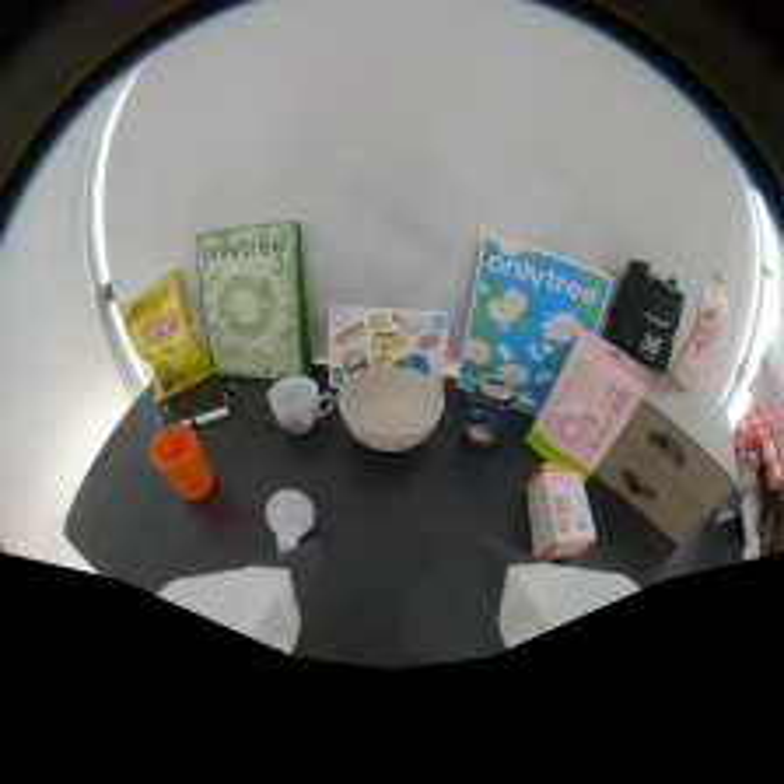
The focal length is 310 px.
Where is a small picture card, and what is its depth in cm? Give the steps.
Pixel: (362, 337)
Opposite edges: (330, 346), (446, 346)
Span in pixels = 446 − 330 = 116 px
Actual span ≈ 20.2 cm
Distance = focal length × actual span / span in pixels = 310 × 20.2 / 116 = 54.0 cm
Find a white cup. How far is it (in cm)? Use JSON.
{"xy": [302, 411], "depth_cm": 41.5}
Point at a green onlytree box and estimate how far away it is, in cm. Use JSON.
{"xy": [250, 278], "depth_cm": 44.3}
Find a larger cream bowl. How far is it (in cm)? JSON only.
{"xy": [386, 411], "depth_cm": 49.6}
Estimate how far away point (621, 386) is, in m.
0.333
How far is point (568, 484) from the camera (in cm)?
33.0
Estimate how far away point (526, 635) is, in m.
0.067
